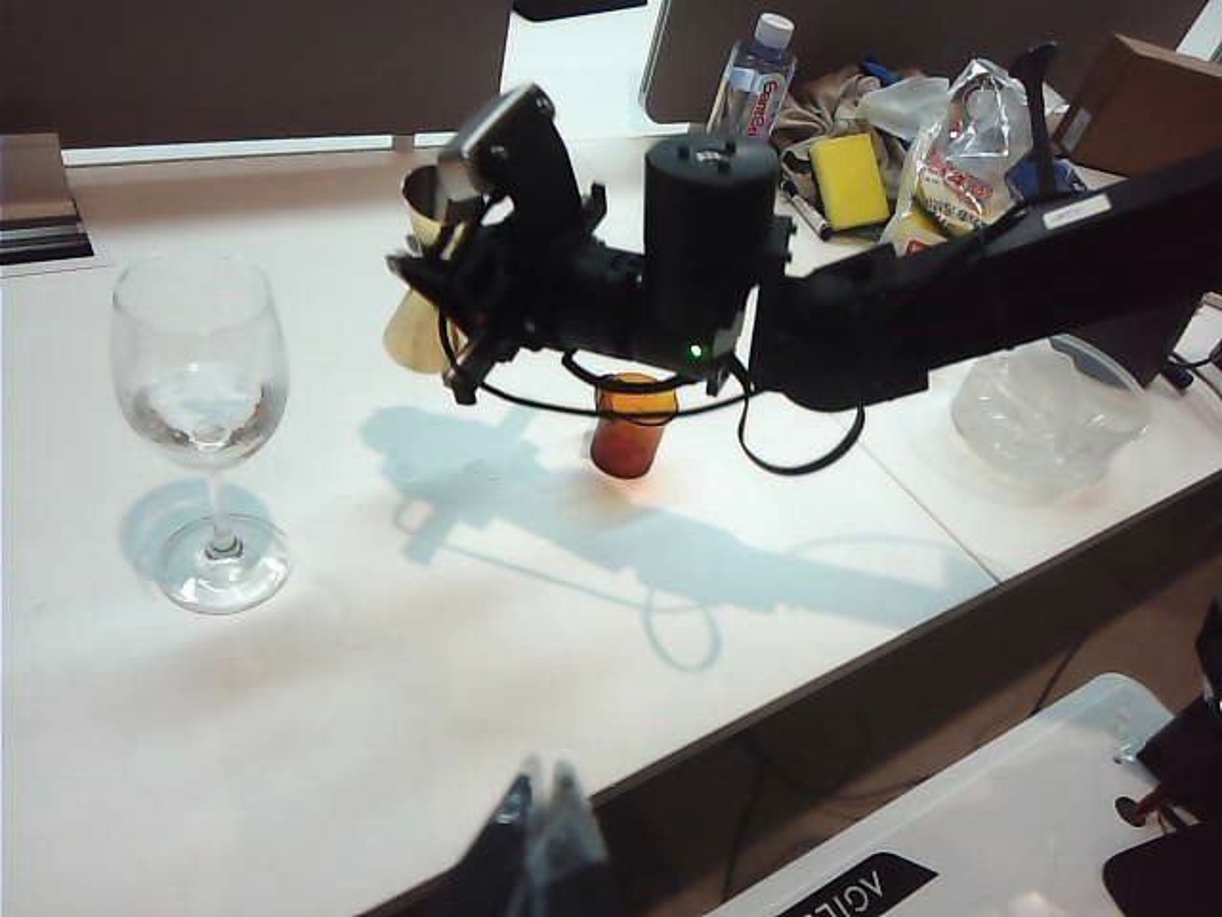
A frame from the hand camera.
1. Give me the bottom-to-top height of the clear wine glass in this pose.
0.195 meters
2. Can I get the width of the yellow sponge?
0.072 meters
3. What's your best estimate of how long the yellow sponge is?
0.102 meters
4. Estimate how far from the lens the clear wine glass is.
0.396 meters
